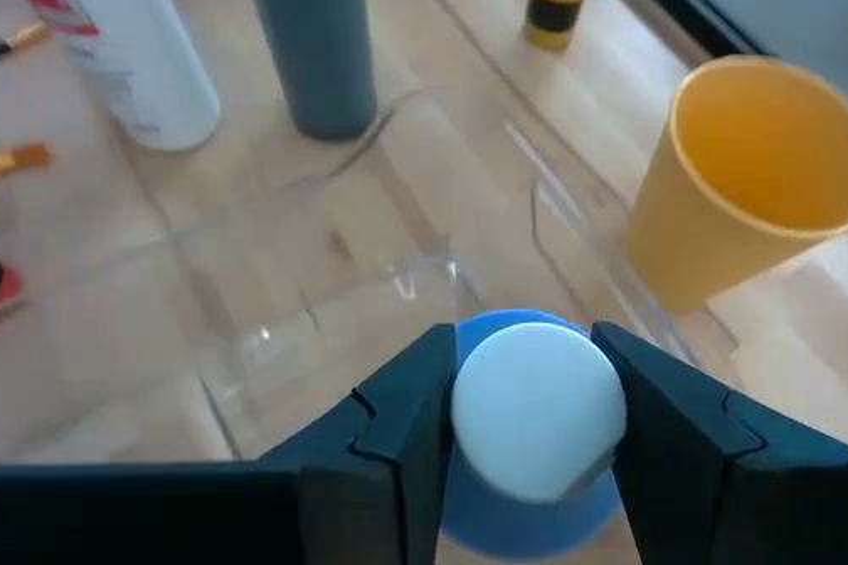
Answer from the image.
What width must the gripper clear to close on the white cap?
Best guess: 27 millimetres.
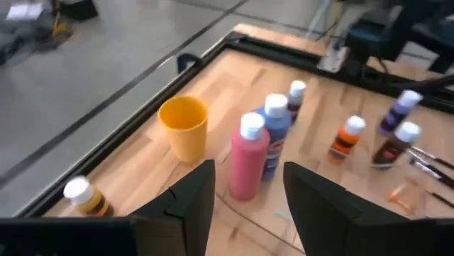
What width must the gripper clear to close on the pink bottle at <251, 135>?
Best guess: 46 millimetres.
